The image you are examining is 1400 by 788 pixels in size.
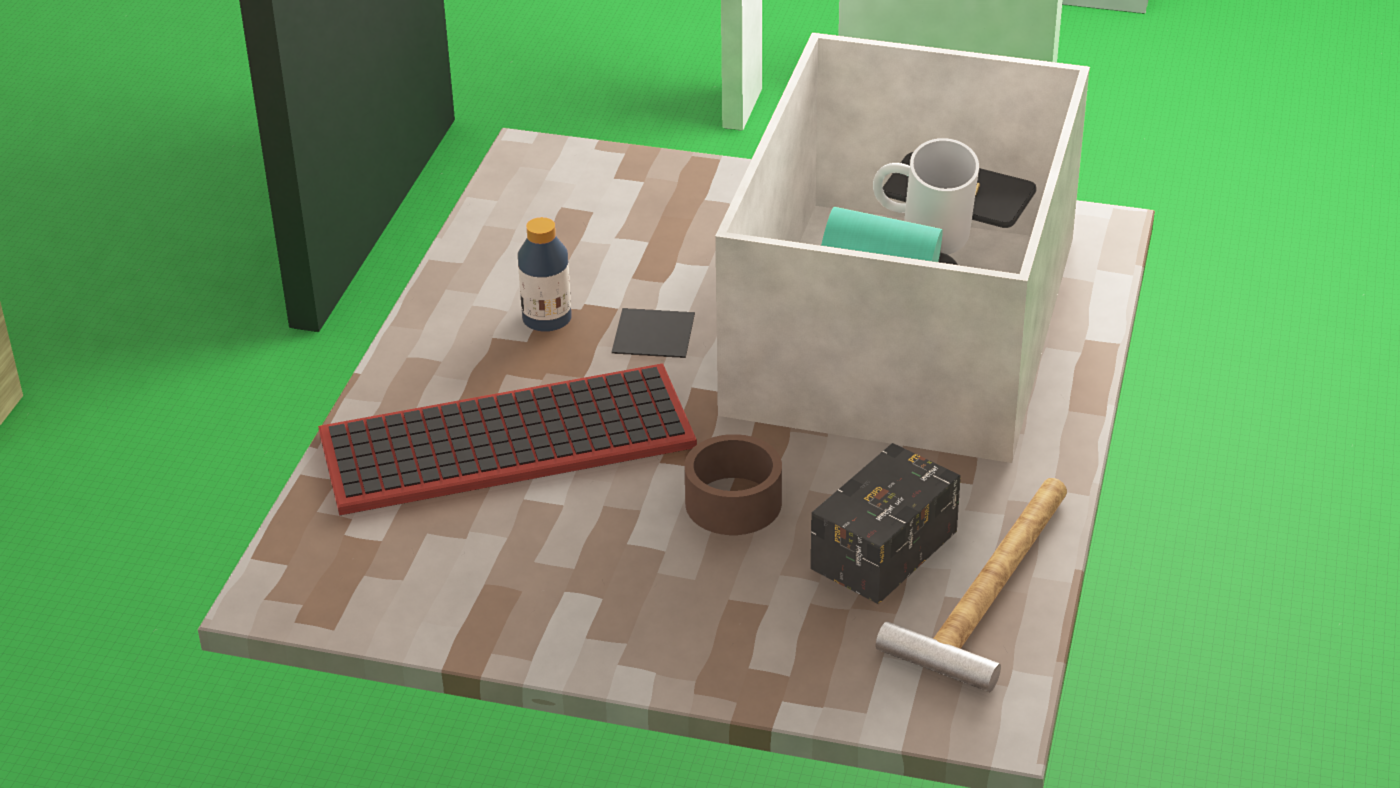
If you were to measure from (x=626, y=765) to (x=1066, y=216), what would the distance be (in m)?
0.891

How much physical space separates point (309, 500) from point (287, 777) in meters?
0.703

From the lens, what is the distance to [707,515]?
2.268 metres

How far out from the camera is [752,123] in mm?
4078

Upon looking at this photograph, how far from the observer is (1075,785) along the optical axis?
2.882 m

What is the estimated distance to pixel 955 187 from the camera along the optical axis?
2.511m

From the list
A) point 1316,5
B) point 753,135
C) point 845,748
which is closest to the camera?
point 845,748

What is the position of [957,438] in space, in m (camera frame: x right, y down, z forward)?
(0.253, 0.044, 2.351)

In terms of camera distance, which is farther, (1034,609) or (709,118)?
(709,118)

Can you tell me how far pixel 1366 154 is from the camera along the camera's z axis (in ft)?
13.029

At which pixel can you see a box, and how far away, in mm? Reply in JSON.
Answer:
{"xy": [884, 522], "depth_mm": 2177}

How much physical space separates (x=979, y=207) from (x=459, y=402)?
1.915 ft

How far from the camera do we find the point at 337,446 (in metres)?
2.362

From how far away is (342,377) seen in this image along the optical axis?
353.9cm

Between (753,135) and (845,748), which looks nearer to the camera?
(845,748)

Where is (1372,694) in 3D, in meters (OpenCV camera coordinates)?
(0.843, 0.377, 2.993)

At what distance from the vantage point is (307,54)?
134.69 inches

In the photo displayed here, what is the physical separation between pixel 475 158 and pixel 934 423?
1.815 metres
